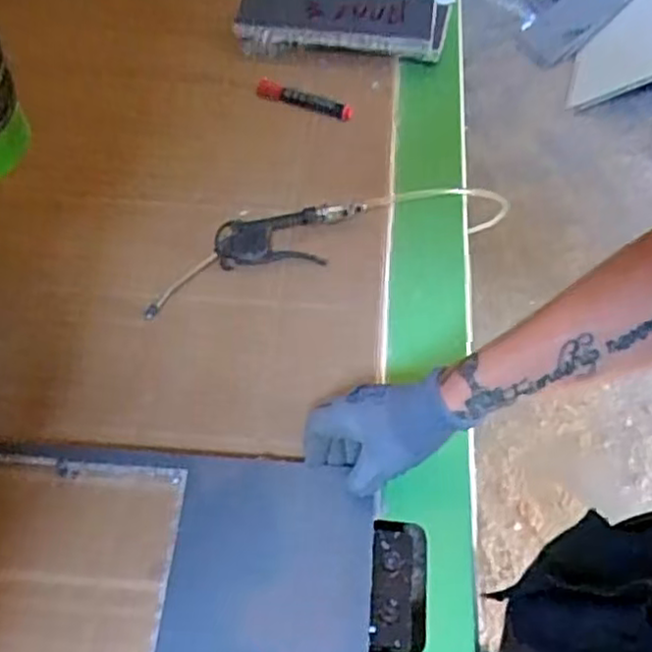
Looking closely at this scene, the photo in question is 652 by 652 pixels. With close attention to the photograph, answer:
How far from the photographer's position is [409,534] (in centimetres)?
65.5

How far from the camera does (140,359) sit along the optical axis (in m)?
0.733

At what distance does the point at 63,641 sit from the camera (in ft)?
1.941

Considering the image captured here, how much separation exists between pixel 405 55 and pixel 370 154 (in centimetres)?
22.7

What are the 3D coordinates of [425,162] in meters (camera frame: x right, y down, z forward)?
(0.164, -0.269, 1.136)

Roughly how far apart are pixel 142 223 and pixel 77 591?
0.420 metres

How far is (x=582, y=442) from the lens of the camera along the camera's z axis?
5.071 ft

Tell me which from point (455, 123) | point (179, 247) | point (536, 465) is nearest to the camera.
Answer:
point (179, 247)

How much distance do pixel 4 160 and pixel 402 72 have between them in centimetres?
57.3

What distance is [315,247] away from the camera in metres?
0.786

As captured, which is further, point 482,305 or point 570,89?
point 570,89

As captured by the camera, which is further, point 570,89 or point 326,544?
point 570,89

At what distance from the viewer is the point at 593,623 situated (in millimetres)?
518

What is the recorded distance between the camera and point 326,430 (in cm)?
61.2

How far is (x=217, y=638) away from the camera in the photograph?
1.935ft

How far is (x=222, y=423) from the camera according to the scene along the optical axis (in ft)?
2.288

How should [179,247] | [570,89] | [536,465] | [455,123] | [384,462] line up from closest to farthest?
[384,462]
[179,247]
[455,123]
[536,465]
[570,89]

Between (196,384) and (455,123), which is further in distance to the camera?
(455,123)

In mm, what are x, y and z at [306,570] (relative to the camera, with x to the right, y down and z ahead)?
(-17, 213, 618)

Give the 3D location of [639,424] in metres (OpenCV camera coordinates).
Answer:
(0.694, 0.217, 1.547)

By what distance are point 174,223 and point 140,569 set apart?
0.410 metres

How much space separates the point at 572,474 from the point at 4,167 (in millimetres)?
1373

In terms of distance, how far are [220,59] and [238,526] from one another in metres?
0.646
